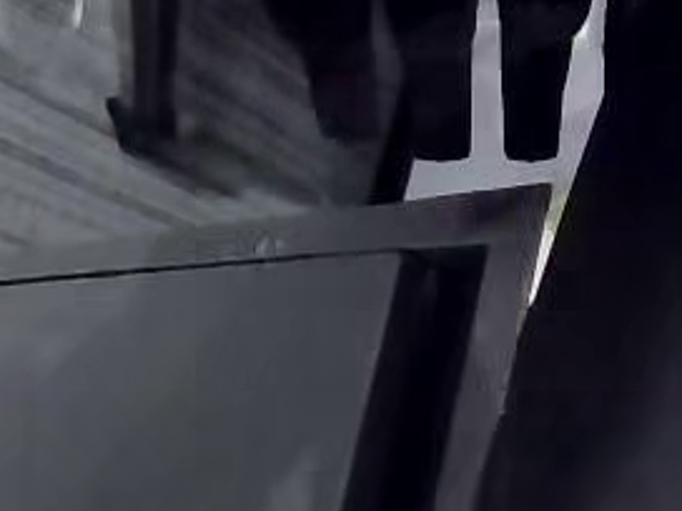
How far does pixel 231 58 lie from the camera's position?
90.6cm

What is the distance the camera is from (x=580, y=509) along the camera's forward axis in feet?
0.22

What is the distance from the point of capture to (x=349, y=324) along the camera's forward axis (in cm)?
19.1

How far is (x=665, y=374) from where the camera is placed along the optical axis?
0.06 m

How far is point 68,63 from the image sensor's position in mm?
776

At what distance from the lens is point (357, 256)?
201mm

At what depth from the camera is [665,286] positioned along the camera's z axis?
0.06 metres

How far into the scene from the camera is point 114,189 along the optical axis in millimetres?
803
